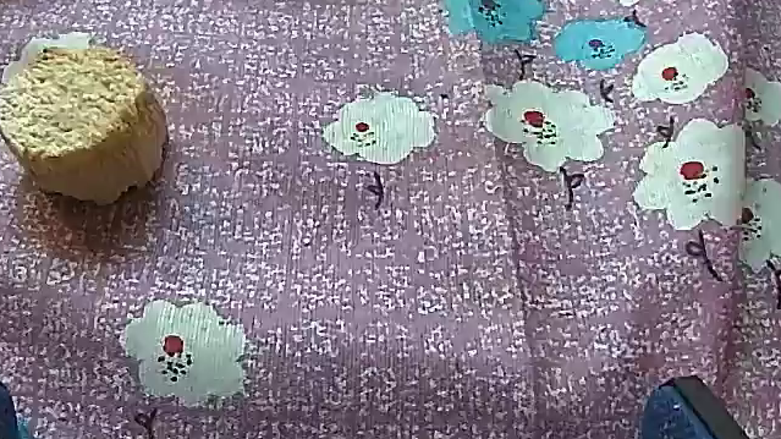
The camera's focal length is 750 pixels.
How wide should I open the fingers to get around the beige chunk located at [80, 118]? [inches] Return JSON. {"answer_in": 1}
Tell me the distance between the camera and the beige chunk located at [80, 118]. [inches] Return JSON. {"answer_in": 5}
